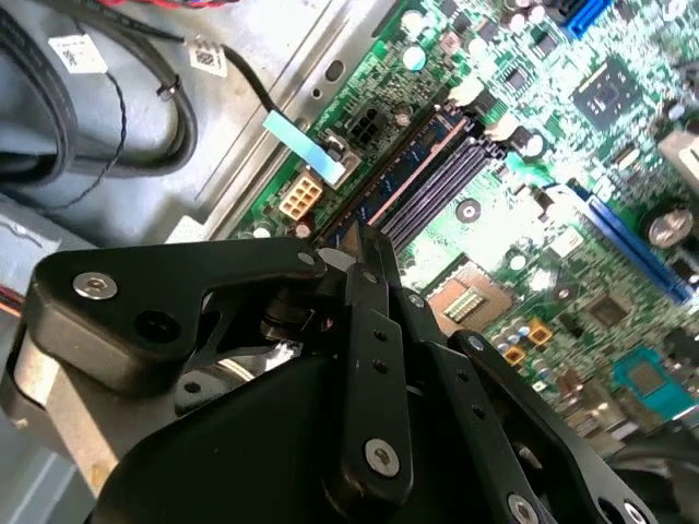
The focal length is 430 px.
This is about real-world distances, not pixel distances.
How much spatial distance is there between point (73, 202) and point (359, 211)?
14.0cm

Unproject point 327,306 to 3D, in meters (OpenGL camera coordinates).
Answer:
(-0.006, -0.012, -0.114)

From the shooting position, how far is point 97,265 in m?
0.073

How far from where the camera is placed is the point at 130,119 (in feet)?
0.625

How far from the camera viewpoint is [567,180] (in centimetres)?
19.6

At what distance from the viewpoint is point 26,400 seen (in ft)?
0.232

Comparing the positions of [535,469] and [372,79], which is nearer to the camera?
[535,469]

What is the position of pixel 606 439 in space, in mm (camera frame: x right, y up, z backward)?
(145, -100, -240)

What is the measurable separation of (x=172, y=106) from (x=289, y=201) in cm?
6.8

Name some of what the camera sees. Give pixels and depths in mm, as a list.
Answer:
- ram (405,166): 163 mm

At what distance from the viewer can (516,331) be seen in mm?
235

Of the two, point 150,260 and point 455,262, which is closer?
point 150,260

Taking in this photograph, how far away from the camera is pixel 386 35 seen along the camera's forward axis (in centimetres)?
16.4

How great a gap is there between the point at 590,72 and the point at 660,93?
0.109 feet

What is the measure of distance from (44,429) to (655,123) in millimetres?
233

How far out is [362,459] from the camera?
60mm

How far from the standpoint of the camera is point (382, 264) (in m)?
0.140

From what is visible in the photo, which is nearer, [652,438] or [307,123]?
[307,123]
